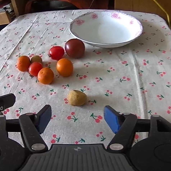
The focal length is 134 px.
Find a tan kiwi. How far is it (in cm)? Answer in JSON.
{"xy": [77, 97], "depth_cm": 19.4}
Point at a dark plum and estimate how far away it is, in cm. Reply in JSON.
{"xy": [74, 48], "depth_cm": 26.5}
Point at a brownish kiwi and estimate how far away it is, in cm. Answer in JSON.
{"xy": [36, 59], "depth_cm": 26.4}
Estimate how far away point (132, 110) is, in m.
0.187
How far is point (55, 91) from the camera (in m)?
0.231
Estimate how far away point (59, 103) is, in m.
0.213
